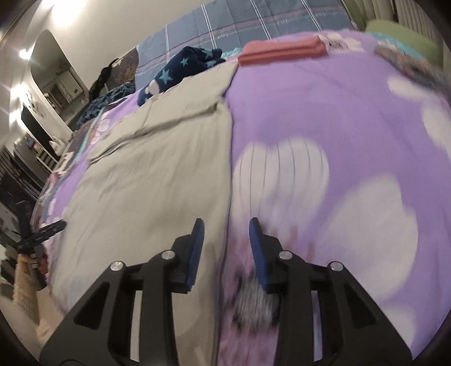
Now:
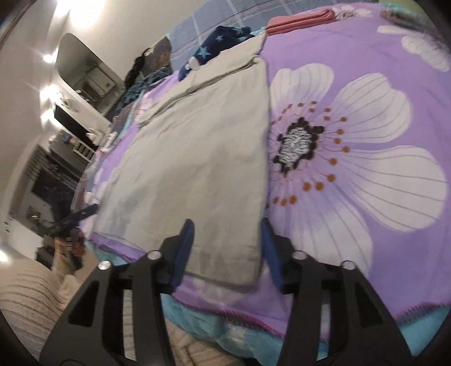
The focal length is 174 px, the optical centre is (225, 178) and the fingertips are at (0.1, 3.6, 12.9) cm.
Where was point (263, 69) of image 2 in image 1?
[226, 129]
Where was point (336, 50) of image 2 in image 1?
[335, 116]
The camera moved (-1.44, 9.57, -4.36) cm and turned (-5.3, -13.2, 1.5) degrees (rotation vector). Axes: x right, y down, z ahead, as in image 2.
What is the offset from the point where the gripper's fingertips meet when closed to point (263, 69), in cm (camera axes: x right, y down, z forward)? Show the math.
Match in image 1: (226, 129)
Lens distortion: too large to triangulate
Depth by eye ~ 22.0 cm
Right of the camera ~ 5.6 cm
Down from the camera ~ -16.4 cm
Offset = (right, down, depth) - fingertips = (5.6, -16.4, 22.0) - (0.1, 3.6, 12.9) = (5.5, -20.0, 9.1) cm
Between the fingers? no
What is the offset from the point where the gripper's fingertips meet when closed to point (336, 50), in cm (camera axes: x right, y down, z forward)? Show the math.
Match in image 1: (335, 116)
Lens distortion: too large to triangulate
Depth by eye ~ 14.5 cm
Right of the camera ~ 14.6 cm
Down from the camera ~ -17.0 cm
Offset = (right, down, depth) - fingertips = (14.6, -17.0, 14.5) - (0.1, 3.6, 12.9) = (14.5, -20.6, 1.6) cm
Between the fingers? no
